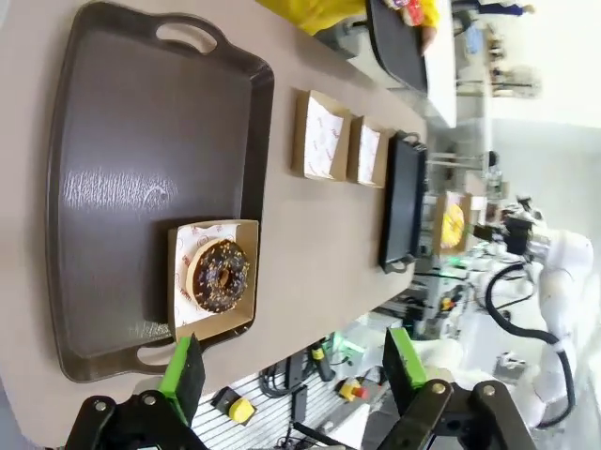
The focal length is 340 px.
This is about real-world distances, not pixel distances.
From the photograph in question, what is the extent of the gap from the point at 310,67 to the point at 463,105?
3769mm

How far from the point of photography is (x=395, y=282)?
1030 mm

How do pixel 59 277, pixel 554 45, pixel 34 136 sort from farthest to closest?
pixel 554 45 → pixel 59 277 → pixel 34 136

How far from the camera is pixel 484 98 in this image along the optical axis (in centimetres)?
321.0

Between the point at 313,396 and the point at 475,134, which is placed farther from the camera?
the point at 475,134

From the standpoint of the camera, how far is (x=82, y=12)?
0.222 metres

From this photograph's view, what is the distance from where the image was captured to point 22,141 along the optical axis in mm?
230

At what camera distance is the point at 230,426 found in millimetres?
712

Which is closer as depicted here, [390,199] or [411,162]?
[390,199]

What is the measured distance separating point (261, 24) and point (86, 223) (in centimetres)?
37.0

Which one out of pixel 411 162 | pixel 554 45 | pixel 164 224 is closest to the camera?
pixel 164 224

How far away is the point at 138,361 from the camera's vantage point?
13.59 inches

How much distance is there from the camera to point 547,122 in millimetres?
2943

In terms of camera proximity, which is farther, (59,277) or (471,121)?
(471,121)

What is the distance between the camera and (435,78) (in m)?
1.239

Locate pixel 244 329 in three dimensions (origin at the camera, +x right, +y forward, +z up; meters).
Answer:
(-0.079, 0.464, -0.143)

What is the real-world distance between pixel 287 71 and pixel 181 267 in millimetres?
342

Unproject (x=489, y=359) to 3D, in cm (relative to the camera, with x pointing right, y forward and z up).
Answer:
(156.5, 235.2, -107.8)

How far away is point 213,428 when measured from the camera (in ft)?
2.186

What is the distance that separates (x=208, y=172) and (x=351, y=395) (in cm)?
106.4

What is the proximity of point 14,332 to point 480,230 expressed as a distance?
82.8cm

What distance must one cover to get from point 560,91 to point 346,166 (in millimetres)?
4678

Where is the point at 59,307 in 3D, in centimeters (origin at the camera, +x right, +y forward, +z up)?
(-24.3, 27.7, -7.9)
